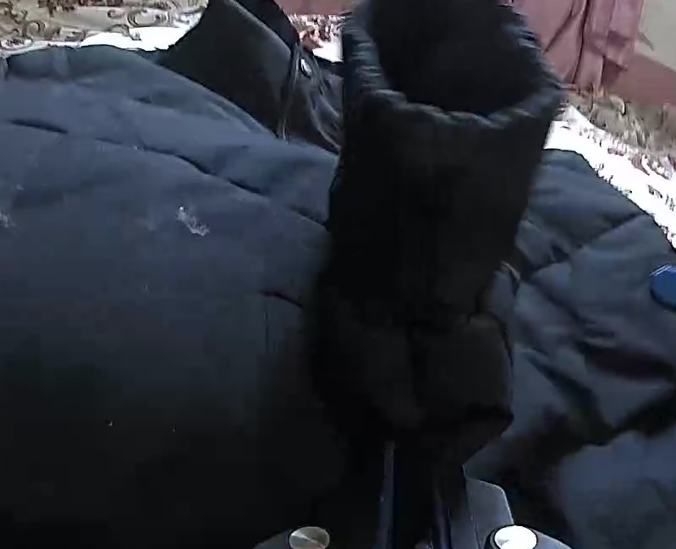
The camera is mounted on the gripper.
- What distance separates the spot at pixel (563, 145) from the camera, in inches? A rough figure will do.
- In camera coordinates, the spot at pixel (563, 145) has a depth of 20 in.
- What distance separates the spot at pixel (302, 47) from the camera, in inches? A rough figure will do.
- In camera coordinates, the spot at pixel (302, 47) has a depth of 15 in.
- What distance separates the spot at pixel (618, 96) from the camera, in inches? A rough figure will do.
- In camera coordinates, the spot at pixel (618, 96) has a depth of 47 in.
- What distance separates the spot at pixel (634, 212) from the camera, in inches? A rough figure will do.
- In camera coordinates, the spot at pixel (634, 212) has a depth of 14 in.
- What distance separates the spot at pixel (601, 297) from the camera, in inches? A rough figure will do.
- In camera coordinates, the spot at pixel (601, 297) has a depth of 10 in.
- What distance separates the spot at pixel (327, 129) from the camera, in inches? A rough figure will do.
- In camera coordinates, the spot at pixel (327, 129) has a depth of 15 in.
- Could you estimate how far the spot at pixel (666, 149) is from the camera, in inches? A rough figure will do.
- From the viewpoint of this photo, the spot at pixel (666, 149) is 40 in away.
